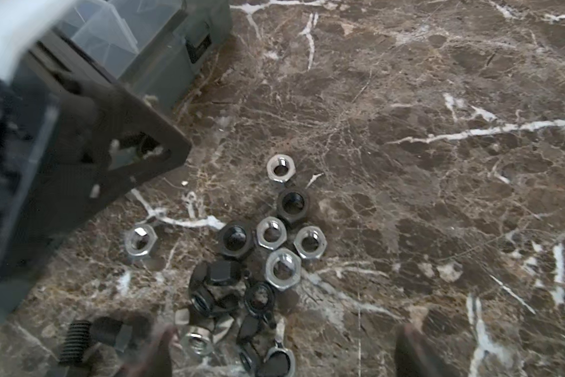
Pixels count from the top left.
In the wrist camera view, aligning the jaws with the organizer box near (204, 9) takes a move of 6.9 cm left and 6.5 cm up.
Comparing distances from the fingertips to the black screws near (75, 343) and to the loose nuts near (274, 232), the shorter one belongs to the loose nuts.
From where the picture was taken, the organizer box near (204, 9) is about 28.4 cm away.
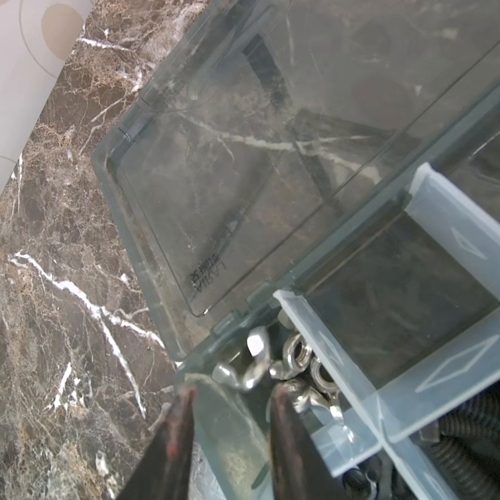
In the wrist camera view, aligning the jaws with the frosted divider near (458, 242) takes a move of 10.0 cm right and 3.5 cm up.
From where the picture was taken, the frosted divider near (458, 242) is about 12.3 cm away.
